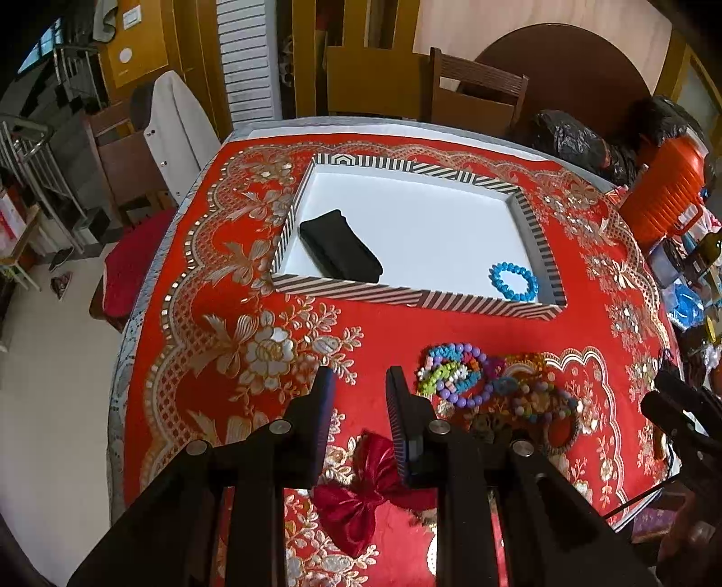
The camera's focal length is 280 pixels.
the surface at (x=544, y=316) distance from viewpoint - 11.0 inches
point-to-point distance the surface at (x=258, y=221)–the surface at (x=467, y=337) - 11.5 inches
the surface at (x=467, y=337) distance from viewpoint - 10.7 inches
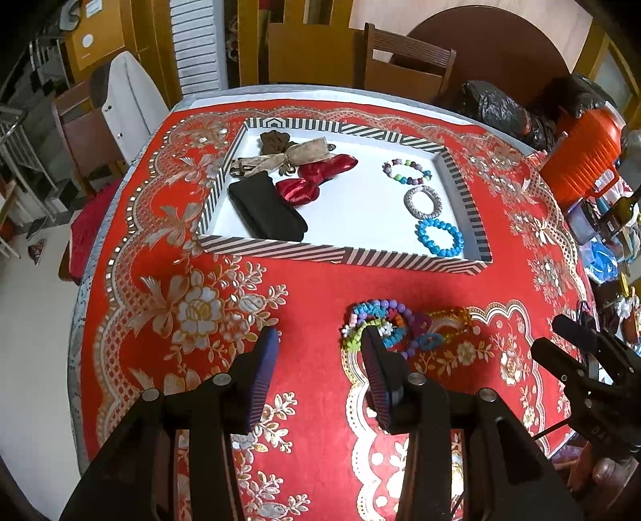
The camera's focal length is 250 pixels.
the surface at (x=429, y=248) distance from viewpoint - 11.0 inches
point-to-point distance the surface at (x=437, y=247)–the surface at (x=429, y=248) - 0.4 inches
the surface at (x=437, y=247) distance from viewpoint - 10.7 inches
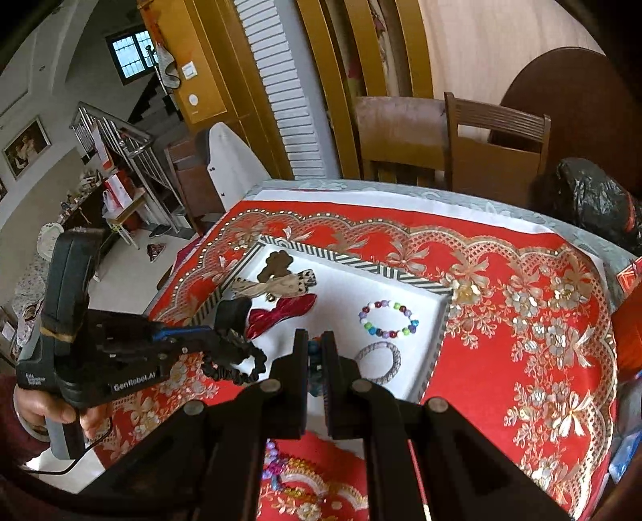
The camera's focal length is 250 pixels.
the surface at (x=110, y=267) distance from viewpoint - 88.6 inches
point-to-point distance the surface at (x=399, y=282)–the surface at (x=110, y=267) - 125.1 inches
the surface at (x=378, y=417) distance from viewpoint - 2.5 inches
